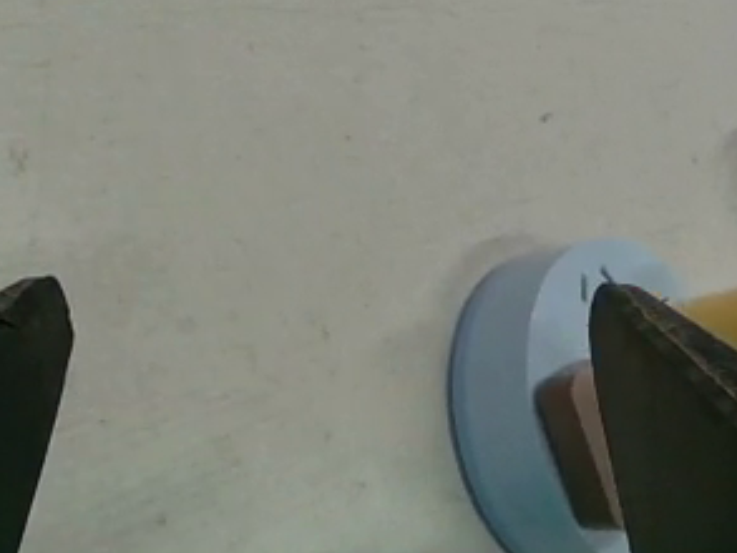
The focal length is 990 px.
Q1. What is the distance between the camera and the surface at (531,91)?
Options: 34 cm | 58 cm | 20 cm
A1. 34 cm

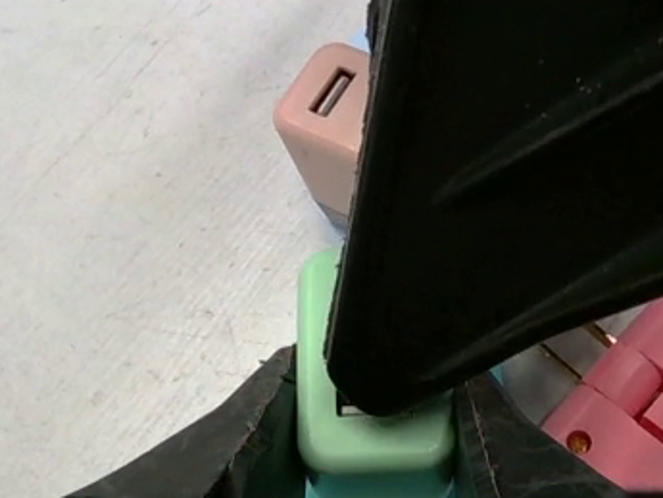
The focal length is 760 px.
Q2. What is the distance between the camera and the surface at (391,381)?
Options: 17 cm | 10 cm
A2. 10 cm

